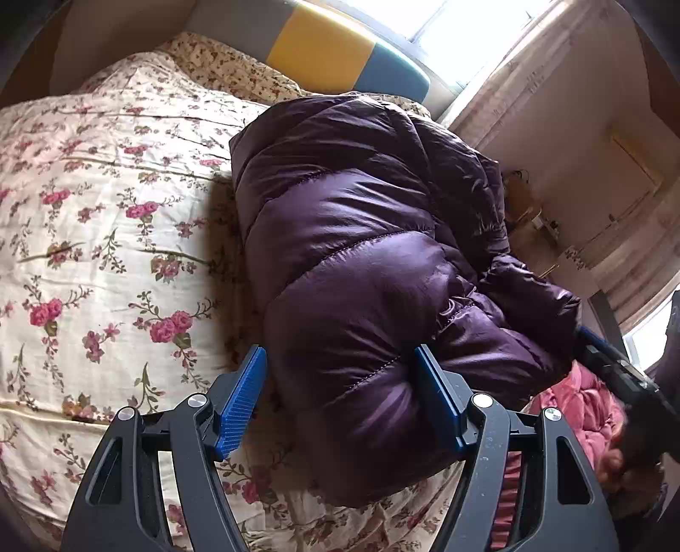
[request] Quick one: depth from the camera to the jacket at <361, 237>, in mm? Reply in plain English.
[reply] 142 mm.
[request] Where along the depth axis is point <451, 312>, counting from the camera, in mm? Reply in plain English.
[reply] That's 134 mm.
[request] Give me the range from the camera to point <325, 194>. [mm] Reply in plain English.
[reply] I'd say 156 mm.
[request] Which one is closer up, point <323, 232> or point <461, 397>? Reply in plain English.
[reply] Point <461, 397> sits closer.
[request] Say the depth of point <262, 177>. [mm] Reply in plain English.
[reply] 178 mm.
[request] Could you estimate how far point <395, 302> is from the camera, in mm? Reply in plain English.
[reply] I'd estimate 127 mm.
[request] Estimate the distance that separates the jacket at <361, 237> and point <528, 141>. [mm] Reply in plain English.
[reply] About 2354 mm apart.
